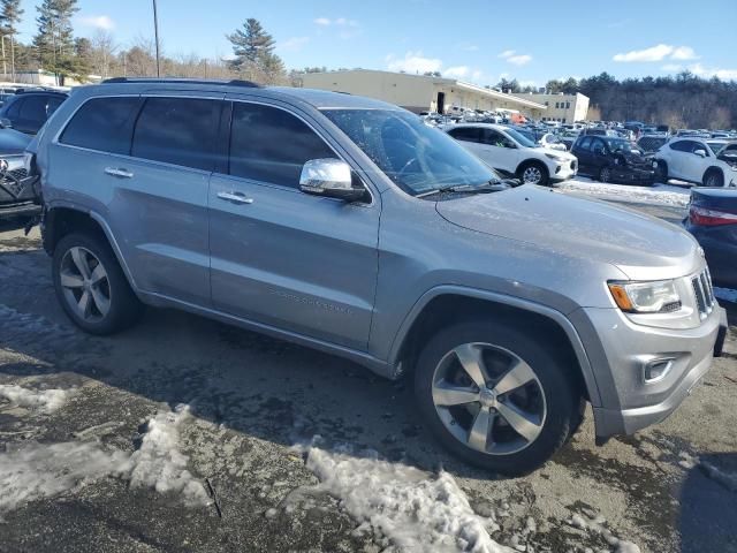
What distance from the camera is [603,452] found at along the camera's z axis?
3258 mm

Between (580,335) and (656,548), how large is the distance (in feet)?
3.20

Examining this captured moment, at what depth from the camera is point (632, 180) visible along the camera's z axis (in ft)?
61.4

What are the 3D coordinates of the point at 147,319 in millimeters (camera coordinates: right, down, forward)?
(-1818, 356, 4777)

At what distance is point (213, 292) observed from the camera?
3.68 metres

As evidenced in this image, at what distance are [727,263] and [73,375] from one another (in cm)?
546

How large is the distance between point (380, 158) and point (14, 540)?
8.25ft

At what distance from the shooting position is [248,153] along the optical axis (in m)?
3.55

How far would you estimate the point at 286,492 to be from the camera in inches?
109

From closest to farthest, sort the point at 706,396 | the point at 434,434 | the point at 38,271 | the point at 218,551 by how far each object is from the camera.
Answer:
the point at 218,551 < the point at 434,434 < the point at 706,396 < the point at 38,271

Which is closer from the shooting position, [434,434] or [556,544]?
[556,544]

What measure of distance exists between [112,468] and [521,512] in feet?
6.55

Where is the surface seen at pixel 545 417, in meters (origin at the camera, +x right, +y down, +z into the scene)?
(0.85, 0.68, 2.79)

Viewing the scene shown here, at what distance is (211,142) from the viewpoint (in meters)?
3.70

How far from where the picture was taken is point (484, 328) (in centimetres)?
285

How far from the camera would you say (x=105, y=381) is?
3764 mm

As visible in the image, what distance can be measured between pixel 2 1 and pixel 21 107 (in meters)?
76.0

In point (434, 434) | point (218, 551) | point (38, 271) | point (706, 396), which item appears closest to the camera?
point (218, 551)

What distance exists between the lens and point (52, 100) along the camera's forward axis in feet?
40.7

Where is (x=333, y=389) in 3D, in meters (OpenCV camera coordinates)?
(-0.23, 0.74, 3.80)

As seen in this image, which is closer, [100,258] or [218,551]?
[218,551]

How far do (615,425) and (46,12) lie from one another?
3458 inches
